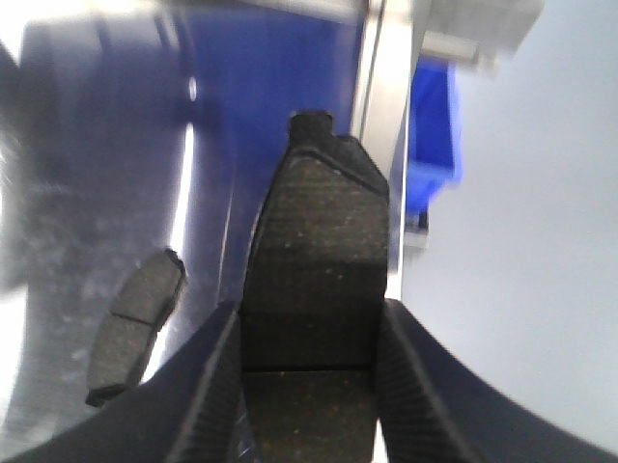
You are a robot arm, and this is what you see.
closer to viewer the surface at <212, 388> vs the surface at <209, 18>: surface at <212, 388>
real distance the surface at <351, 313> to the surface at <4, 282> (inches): 12.8
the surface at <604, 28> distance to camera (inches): 73.8
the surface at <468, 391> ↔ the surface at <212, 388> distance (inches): 1.7
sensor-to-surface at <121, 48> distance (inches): 18.9
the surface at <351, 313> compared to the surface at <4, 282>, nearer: surface at <351, 313>
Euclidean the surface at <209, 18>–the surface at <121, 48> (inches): 3.8
